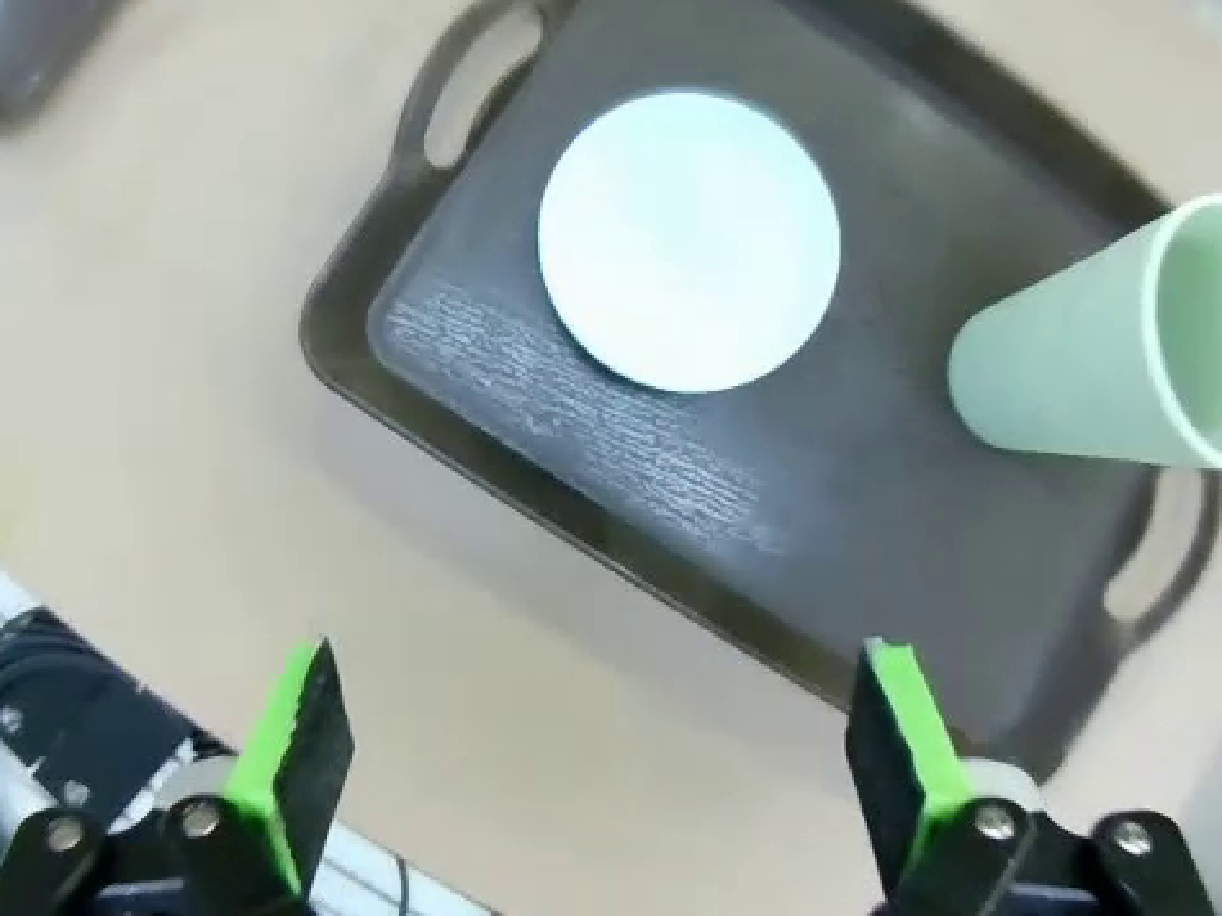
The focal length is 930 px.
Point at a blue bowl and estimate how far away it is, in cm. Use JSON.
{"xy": [688, 243], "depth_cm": 33.8}
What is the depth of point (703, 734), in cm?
38.8
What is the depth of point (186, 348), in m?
0.382
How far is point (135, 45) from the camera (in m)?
0.386
